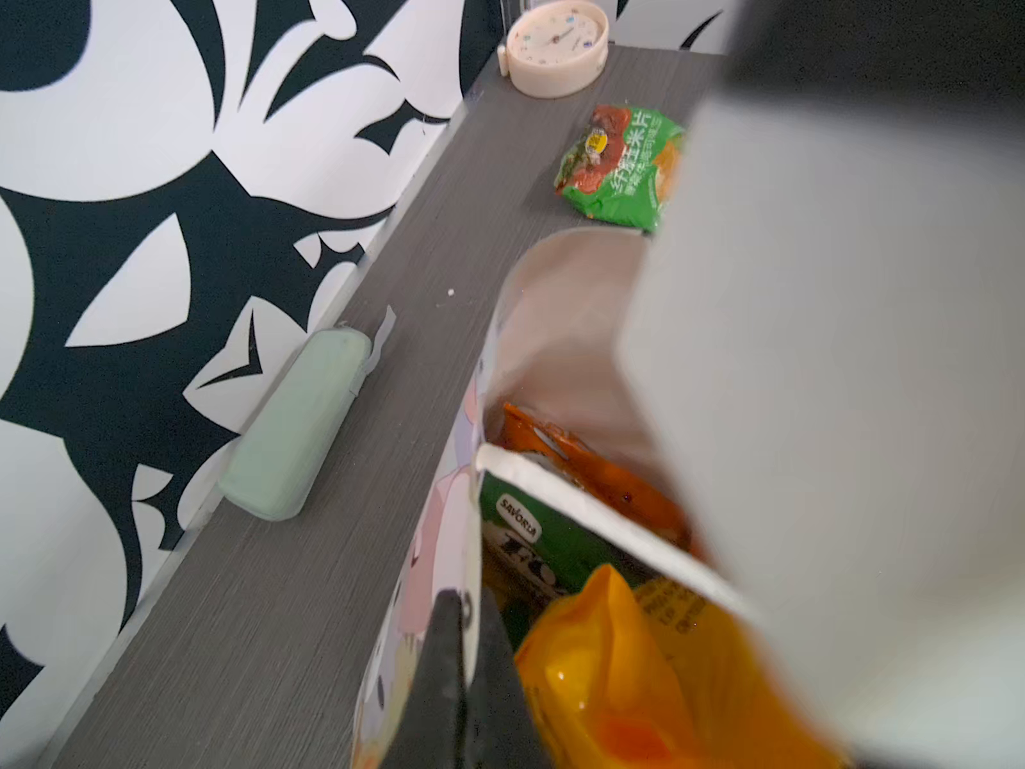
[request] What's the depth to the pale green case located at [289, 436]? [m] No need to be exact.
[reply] 0.38 metres
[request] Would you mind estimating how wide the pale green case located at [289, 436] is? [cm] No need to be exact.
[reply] 7 centimetres
